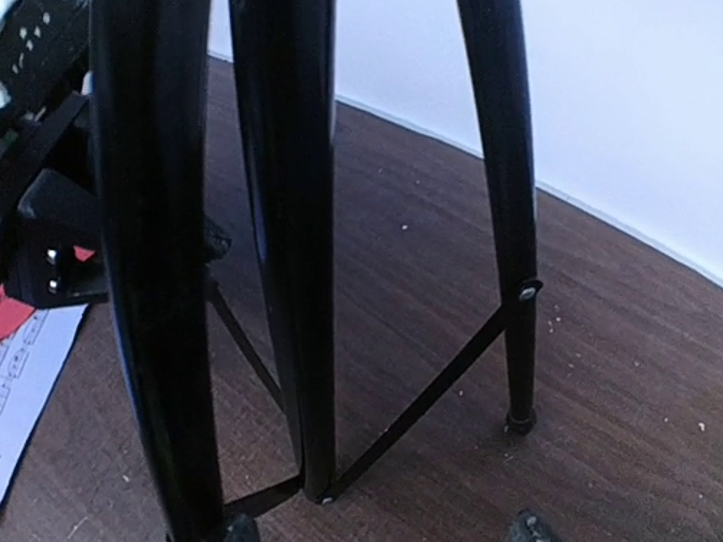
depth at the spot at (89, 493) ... 237 mm.
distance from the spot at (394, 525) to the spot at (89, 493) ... 179 mm.
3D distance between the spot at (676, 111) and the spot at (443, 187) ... 226 mm.
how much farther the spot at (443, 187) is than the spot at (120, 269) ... 381 mm.
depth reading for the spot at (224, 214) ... 404 mm.
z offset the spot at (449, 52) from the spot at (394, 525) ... 219 mm.
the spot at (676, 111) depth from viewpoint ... 345 mm.
